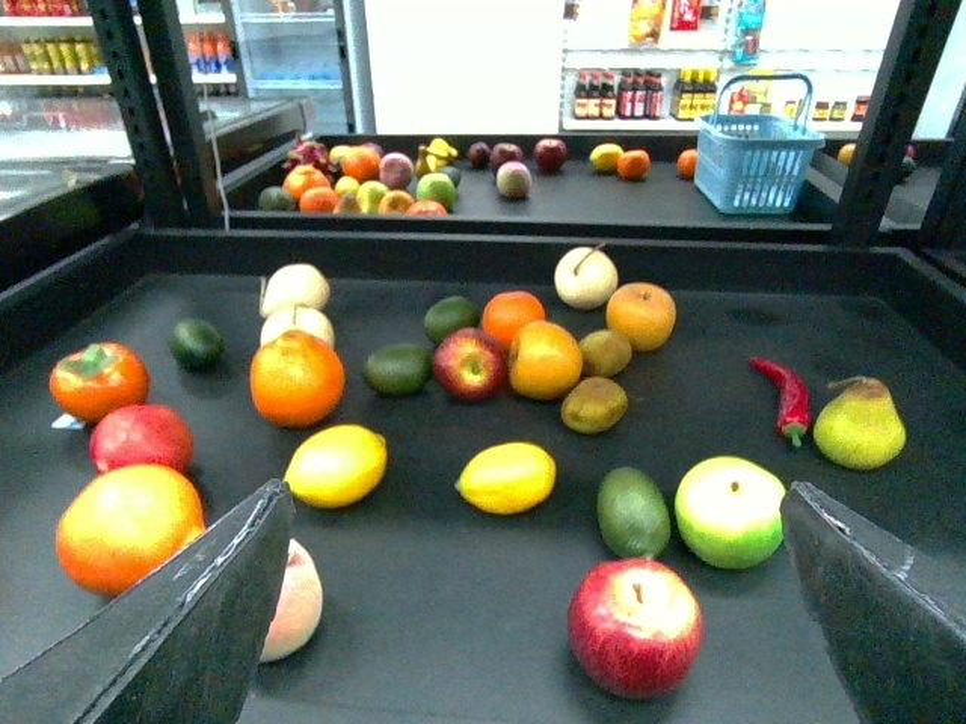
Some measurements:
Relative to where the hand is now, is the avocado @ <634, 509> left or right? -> right
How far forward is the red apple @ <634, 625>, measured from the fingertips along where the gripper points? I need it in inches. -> 6.3 inches
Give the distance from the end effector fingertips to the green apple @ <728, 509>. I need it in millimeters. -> 412 millimeters
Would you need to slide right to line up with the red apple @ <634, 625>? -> yep
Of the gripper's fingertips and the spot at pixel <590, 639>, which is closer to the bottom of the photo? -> the spot at pixel <590, 639>
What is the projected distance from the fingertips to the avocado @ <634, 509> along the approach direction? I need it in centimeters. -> 28.7 centimeters
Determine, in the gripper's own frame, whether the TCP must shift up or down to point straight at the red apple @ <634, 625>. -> down
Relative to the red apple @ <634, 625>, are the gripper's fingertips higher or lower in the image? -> higher
